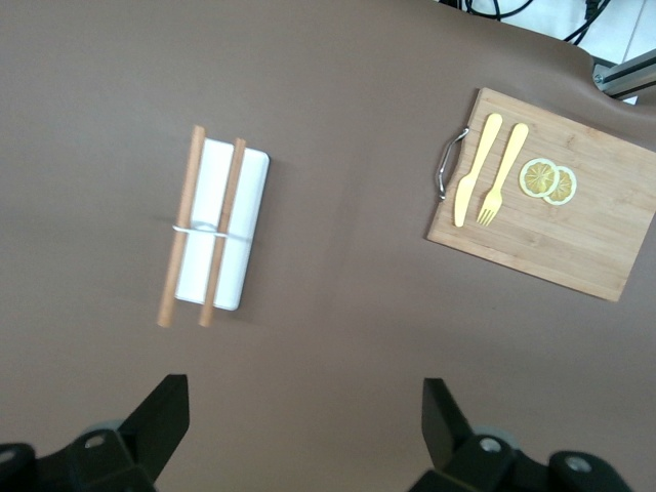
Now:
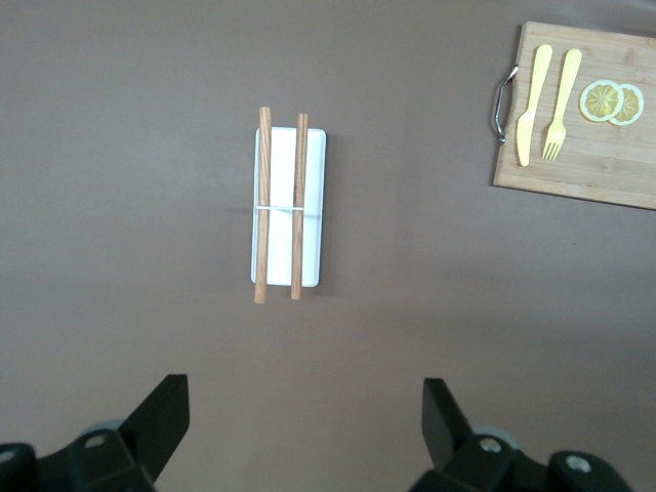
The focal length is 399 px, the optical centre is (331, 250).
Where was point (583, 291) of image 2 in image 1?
[494, 354]
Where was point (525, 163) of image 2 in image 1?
[459, 224]
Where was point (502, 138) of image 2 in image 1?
[442, 196]
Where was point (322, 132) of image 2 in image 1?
[265, 155]
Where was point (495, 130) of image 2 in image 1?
[437, 186]
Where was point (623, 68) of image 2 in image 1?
[563, 151]
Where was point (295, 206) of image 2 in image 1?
[218, 232]
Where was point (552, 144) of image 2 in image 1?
[488, 210]
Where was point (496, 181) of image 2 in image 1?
[430, 236]
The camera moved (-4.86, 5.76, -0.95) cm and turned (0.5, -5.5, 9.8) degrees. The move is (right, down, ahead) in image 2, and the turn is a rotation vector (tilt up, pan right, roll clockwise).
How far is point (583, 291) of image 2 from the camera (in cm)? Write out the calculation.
Same point in image 1: (494, 354)
Lens distortion: small
Without the rotation = (494, 354) rotated by (-0.5, 5.5, -9.8) degrees = (558, 329)
Parallax in y = 329 - 291 = 38 px
Pixels from centre = 329 - 250 = 79 px
Depth = (focal length * move down - pixels from centre * move ahead) / parallax = (399 * 5.76 - 79 * (-0.95)) / 38 = (2298.24 - (-75.05)) / 38 = 2373.29 / 38 = 62.5 cm
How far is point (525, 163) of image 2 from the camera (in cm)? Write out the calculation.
Same point in image 1: (459, 224)
Lens distortion: small
Without the rotation = (459, 224) rotated by (-0.5, 5.5, -9.8) degrees = (496, 201)
Parallax in y = 201 - 163 = 38 px
Pixels from centre = 201 - 250 = -49 px
Depth = (focal length * move down - pixels from centre * move ahead) / parallax = (399 * 5.76 - (-49) * (-0.95)) / 38 = (2298.24 - 46.55) / 38 = 2251.69 / 38 = 59.3 cm
